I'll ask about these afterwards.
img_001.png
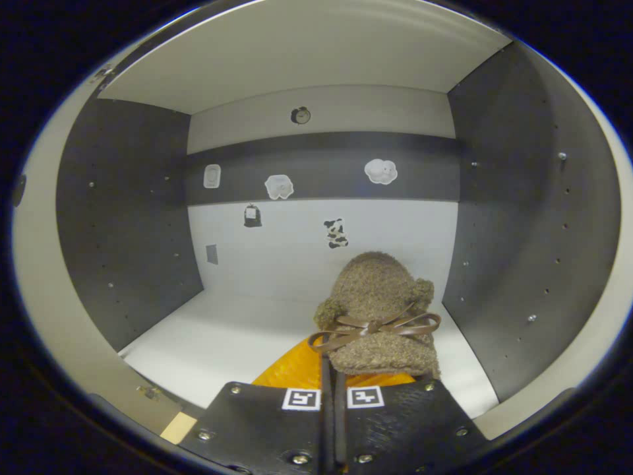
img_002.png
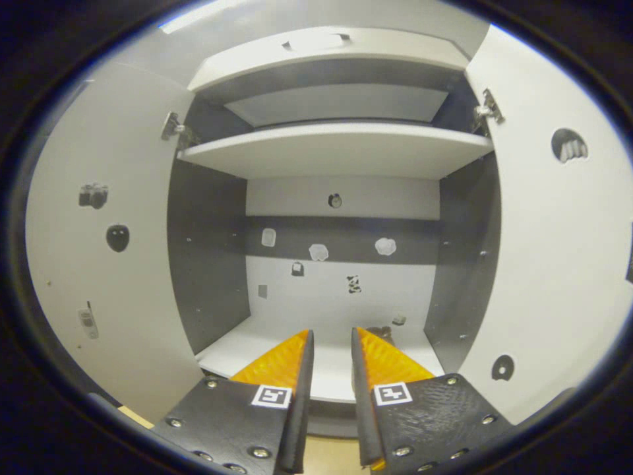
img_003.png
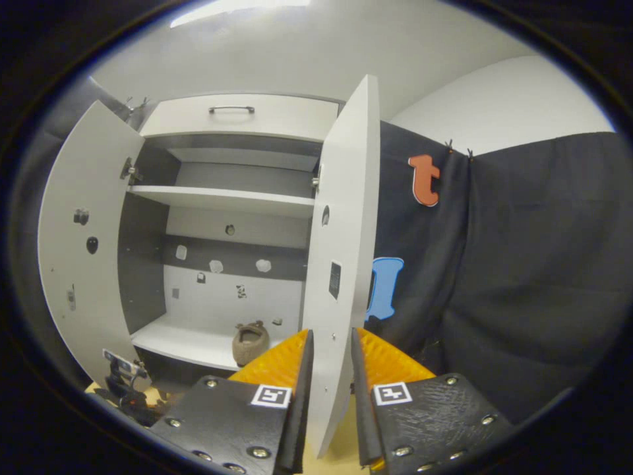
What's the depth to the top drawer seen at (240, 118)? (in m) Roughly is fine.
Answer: 0.40 meters
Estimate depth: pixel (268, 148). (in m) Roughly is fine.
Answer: 0.49 meters
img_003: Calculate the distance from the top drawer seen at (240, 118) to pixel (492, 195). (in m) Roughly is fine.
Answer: 1.07 meters
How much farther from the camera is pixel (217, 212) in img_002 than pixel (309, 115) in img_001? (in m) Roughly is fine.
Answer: 0.14 meters
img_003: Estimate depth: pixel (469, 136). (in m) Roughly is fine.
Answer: 1.09 meters
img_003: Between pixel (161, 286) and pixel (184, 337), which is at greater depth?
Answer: pixel (161, 286)
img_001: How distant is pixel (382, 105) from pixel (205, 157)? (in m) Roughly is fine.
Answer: 0.32 meters
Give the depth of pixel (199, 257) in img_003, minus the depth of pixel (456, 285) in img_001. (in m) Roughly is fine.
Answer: 0.36 meters
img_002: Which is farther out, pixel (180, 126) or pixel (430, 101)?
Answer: pixel (430, 101)
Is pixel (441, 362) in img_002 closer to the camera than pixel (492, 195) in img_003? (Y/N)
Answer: Y
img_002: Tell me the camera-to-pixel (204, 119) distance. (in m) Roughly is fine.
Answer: 0.32 meters
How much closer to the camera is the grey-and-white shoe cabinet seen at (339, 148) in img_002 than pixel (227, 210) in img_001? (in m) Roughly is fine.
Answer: 0.06 meters
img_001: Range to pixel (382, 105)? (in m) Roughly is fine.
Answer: 0.27 meters
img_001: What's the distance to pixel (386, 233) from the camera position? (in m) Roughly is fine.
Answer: 0.32 meters
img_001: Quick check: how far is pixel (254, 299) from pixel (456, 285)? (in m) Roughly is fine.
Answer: 0.37 meters
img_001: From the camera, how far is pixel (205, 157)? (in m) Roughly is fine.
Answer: 0.33 meters
